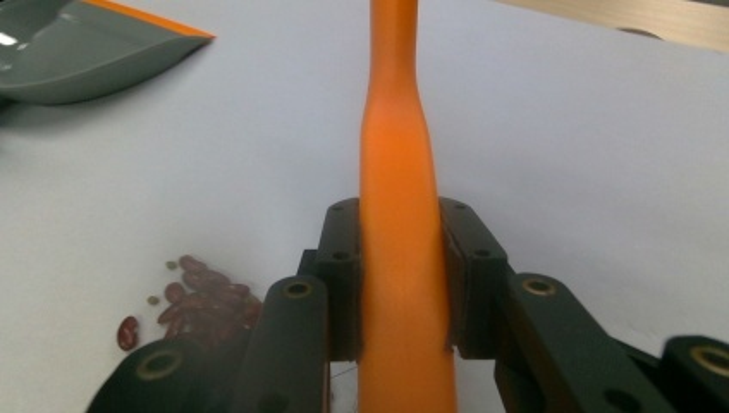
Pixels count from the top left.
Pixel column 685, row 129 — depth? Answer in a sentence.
It's 8.6 in away.

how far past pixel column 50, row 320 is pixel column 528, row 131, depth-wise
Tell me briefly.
Around 1.6 in deeper.

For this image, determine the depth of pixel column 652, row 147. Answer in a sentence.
I'd estimate 8.4 in.

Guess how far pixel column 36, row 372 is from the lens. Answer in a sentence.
That's 6.8 in.

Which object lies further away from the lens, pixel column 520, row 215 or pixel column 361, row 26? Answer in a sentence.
The more distant is pixel column 361, row 26.

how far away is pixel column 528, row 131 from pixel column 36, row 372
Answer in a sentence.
I'd say 11.2 in.

